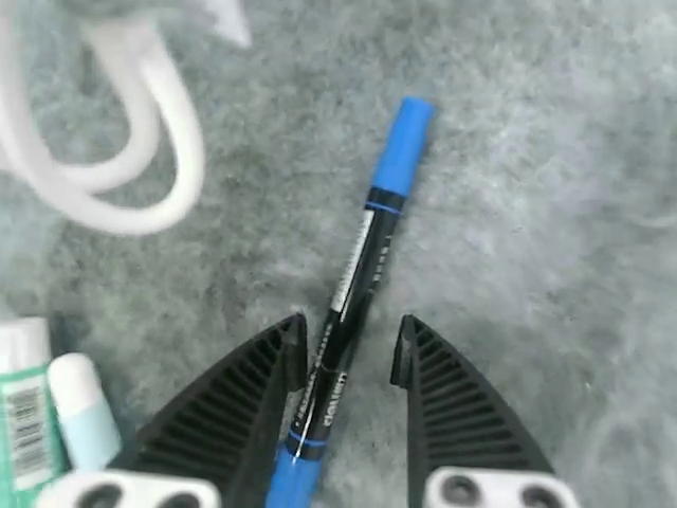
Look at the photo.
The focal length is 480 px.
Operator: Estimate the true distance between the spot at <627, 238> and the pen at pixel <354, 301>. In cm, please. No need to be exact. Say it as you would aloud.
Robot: Eight centimetres.
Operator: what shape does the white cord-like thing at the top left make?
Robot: it bends round into a rounded loop.
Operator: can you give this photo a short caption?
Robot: a black and blue marker lies on a mottled grey surface between two black gripper fingers.
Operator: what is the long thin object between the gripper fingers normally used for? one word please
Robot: writing
